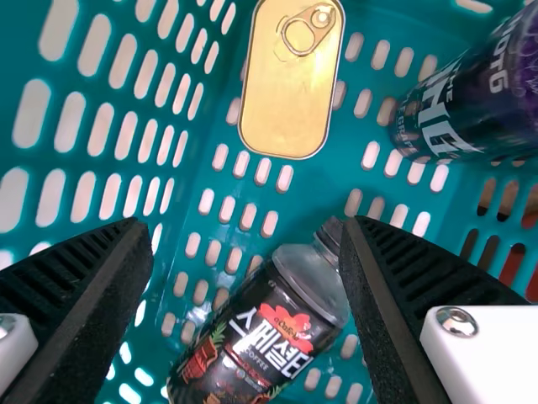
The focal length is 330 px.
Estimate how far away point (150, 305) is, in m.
0.263
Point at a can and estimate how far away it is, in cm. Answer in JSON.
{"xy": [462, 105], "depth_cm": 13.3}
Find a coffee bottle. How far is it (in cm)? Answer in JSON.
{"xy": [265, 332], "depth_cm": 19.4}
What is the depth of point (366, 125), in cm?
24.6
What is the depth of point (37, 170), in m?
0.130
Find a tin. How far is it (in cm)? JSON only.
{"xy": [292, 80], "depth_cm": 20.0}
